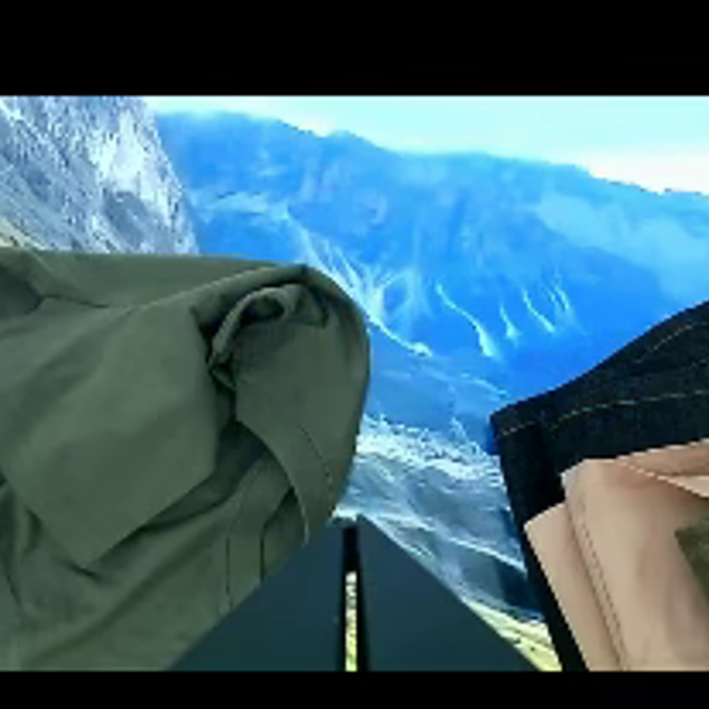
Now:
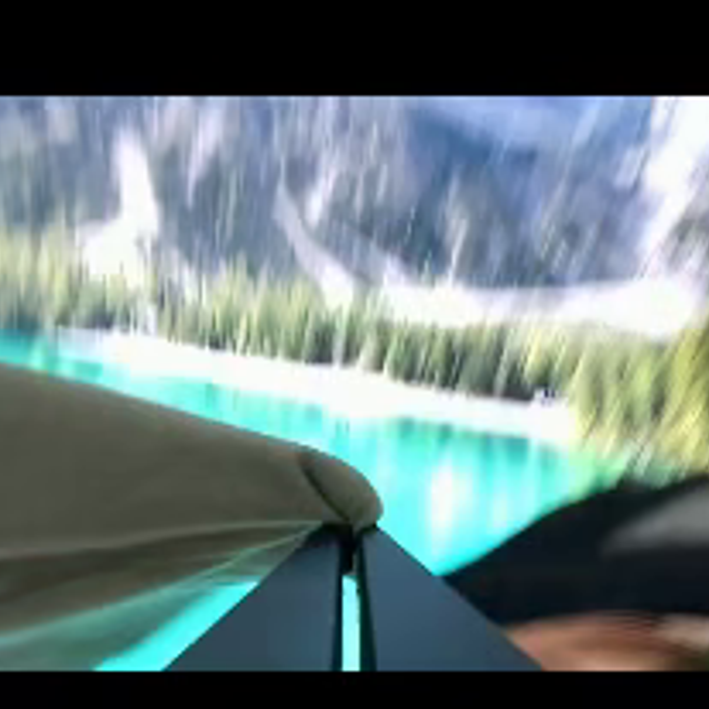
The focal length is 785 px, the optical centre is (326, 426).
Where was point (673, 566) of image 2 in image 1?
out of view
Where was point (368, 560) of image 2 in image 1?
on the gripper
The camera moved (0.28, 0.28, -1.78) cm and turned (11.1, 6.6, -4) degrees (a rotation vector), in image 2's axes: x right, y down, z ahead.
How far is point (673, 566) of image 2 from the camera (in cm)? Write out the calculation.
In image 1: out of view, so can't triangulate
Estimated depth ≈ 48.4 cm
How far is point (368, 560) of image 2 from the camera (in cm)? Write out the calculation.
In image 1: it moves with the camera, so can't triangulate
Estimated depth ≈ 13.9 cm
